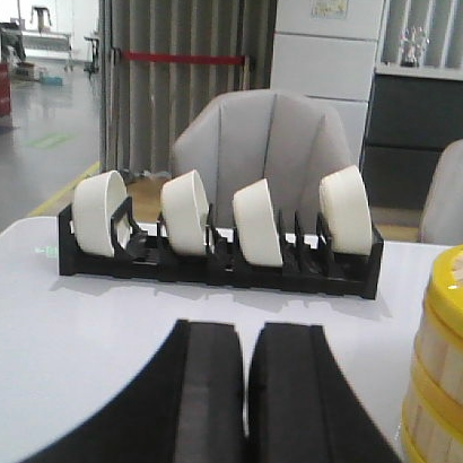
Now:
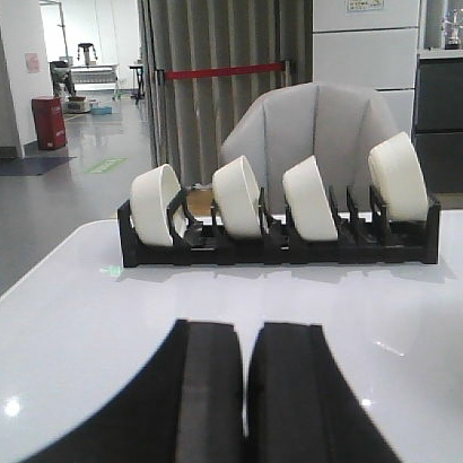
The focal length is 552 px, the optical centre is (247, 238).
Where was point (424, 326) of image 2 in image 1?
[357, 367]
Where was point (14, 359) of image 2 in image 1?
out of view
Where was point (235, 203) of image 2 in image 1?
[182, 220]
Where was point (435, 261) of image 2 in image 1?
[373, 296]
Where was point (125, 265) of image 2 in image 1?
[61, 273]
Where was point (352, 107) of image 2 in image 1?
[307, 120]
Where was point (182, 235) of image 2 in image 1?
[124, 245]
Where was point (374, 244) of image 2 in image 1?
[317, 274]
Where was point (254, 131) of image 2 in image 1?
[209, 132]
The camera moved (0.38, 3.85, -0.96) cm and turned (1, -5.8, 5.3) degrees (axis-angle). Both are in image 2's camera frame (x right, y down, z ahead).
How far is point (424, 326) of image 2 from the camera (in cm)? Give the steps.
Match in image 1: (357, 367)
Lens distortion: small
Without the rotation = (357, 367) rotated by (-1, 5.8, -5.3) degrees = (429, 367)
Parallax in y = 367 - 326 = 41 px
Pixels from centre = 367 - 238 = 129 px
Depth = (focal length * move down - pixels from centre * move ahead) / parallax = (552 * 3.85 - 129 * (-0.96)) / 41 = (2125.2 - (-123.84)) / 41 = 2249.04 / 41 = 54.9 cm
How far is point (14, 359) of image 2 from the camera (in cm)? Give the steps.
Match in image 1: out of view, so can't triangulate
Estimated depth ≈ 52.0 cm
